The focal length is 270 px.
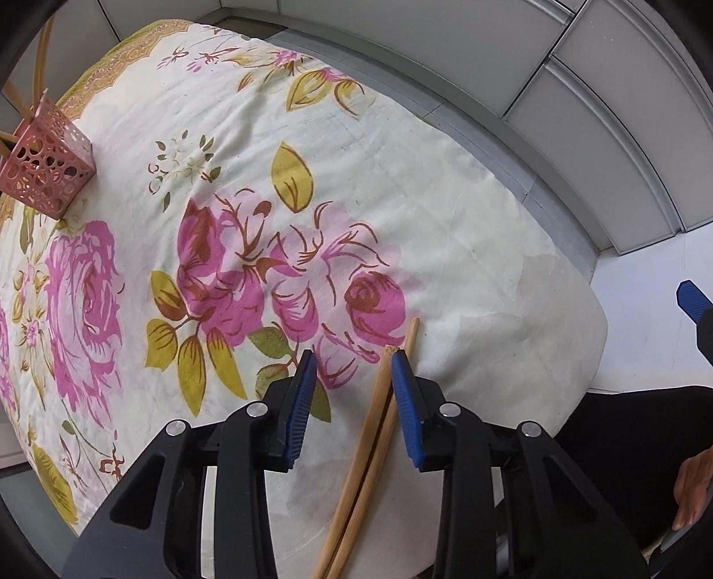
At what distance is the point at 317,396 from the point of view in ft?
0.43

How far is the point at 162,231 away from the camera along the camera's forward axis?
0.14m

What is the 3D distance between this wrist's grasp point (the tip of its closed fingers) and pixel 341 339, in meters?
0.01

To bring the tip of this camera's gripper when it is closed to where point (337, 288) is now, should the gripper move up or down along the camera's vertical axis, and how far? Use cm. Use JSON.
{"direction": "up", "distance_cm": 3.7}

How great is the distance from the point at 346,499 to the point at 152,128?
0.31 m

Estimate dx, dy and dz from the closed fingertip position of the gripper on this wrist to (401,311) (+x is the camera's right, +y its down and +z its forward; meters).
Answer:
(0.023, -0.024, 0.010)

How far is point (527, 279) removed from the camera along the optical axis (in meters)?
0.14

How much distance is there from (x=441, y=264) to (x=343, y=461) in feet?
0.39

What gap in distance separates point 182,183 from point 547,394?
274mm

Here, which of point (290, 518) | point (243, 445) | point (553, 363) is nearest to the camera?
point (243, 445)

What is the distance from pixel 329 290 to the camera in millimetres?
141

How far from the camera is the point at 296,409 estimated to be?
0.08 metres

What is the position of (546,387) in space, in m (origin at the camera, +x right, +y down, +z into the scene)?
(0.120, 0.061, 0.136)

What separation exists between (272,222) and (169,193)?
0.08m

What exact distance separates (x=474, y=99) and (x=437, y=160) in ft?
1.61

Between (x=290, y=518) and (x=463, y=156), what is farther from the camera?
(x=463, y=156)

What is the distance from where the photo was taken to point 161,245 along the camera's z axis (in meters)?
0.14

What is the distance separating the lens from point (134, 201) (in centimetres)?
14.3

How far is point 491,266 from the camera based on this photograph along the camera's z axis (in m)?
0.14

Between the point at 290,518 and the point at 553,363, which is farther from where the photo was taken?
the point at 553,363

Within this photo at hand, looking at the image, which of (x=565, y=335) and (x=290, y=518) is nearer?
(x=290, y=518)

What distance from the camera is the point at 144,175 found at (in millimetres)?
147

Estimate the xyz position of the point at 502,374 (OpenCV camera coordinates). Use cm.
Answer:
(8.3, 4.7, 13.6)

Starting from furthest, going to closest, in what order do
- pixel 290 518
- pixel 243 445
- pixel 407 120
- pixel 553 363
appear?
pixel 407 120, pixel 553 363, pixel 290 518, pixel 243 445

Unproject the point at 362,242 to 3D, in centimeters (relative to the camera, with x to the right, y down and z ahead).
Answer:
(0.3, -2.6, 14.5)

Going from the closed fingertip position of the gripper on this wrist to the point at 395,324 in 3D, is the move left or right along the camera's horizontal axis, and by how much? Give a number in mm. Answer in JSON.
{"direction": "right", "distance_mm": 20}

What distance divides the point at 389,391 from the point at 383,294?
50mm
